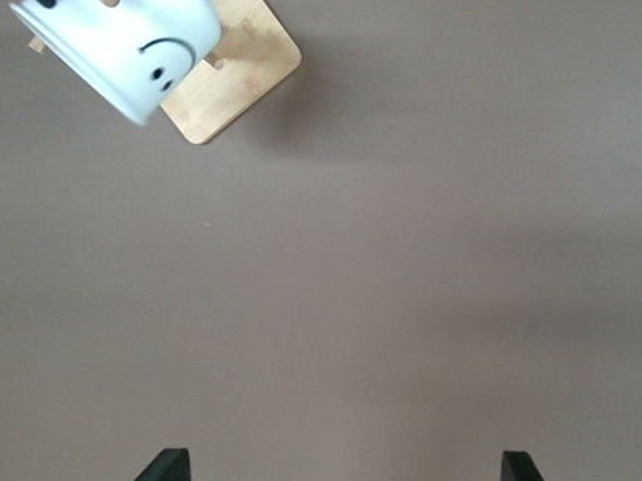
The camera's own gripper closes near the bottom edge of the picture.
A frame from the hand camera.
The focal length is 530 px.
Is the target, the cup at (109, 23), left or right of where the fingers are? left
What's the approach distance from the fingertips to the cup at (109, 23)? Use inches. A rough figure will do. Number only. 6
